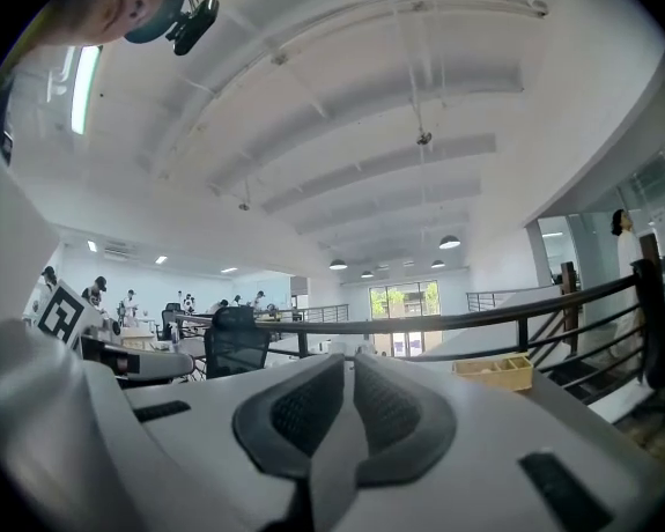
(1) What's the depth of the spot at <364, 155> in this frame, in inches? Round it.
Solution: 117
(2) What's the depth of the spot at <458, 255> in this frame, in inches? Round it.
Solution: 197
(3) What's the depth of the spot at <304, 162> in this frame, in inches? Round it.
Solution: 122
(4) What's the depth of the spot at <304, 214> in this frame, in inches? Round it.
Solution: 194
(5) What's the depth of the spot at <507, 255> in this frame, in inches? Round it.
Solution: 113
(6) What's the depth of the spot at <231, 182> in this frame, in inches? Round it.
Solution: 120
